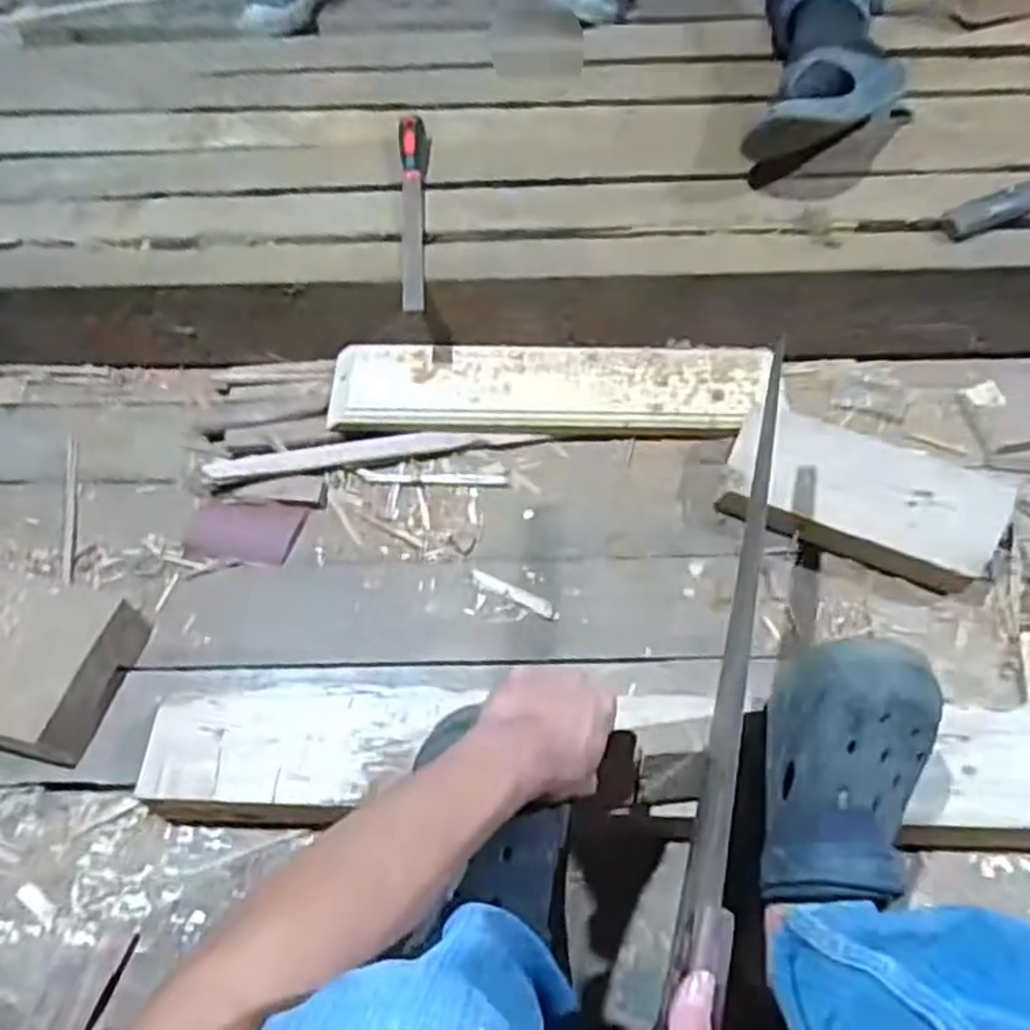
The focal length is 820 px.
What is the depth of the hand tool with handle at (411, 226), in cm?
89.2
